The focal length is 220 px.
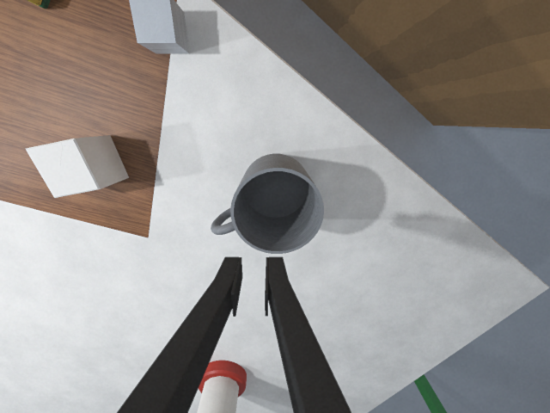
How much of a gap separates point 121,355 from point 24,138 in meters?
0.380

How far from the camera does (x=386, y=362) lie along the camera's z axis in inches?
16.29

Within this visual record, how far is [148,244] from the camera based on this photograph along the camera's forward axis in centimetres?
31.4

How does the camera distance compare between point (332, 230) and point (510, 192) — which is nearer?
point (332, 230)

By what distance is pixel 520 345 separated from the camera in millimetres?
1313

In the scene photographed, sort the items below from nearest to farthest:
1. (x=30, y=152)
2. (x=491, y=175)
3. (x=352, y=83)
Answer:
(x=30, y=152) → (x=352, y=83) → (x=491, y=175)

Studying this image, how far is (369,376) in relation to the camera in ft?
1.405

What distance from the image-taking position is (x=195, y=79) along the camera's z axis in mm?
239

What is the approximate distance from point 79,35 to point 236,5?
68.4 centimetres

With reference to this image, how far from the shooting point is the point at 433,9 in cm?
42.7

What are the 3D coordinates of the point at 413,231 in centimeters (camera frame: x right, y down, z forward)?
(19.8, 3.5, 31.1)

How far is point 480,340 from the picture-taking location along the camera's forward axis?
1.293 metres

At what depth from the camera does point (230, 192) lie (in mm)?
286

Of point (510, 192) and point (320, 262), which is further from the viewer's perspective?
point (510, 192)

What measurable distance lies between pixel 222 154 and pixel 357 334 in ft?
1.233

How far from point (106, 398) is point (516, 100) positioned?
3.542 feet

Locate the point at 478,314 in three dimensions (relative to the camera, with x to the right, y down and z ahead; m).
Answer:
(0.346, 0.183, 0.371)
